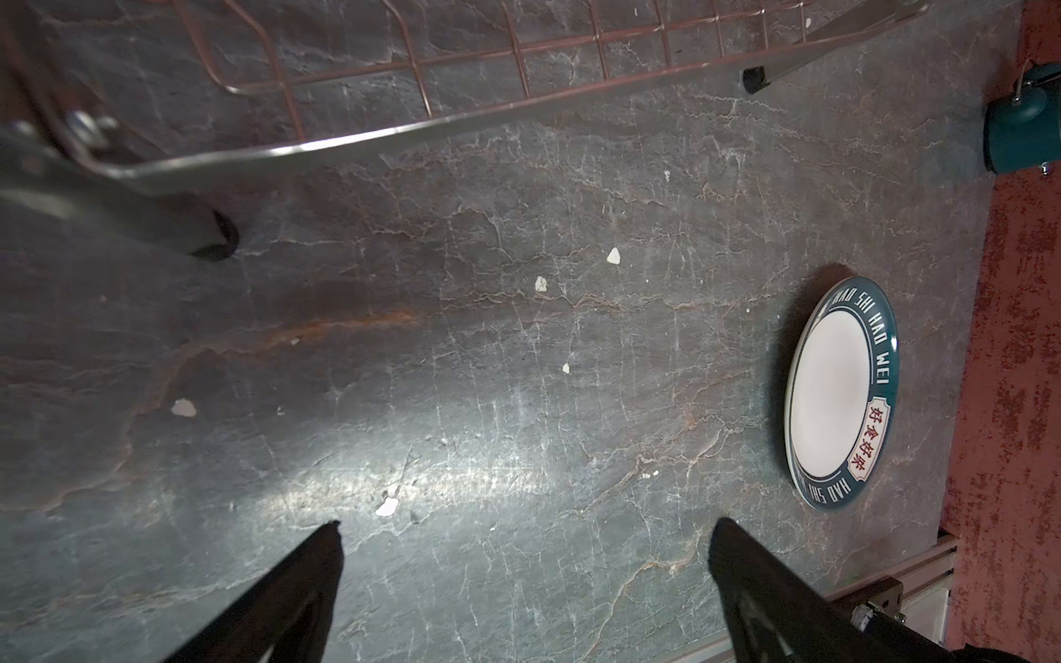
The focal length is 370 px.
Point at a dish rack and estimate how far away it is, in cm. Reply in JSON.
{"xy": [628, 47], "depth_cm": 19.8}
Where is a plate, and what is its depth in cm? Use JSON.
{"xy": [841, 392], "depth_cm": 32.3}
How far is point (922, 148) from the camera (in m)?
0.374
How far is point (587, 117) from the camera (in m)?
0.189
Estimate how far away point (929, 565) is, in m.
0.477
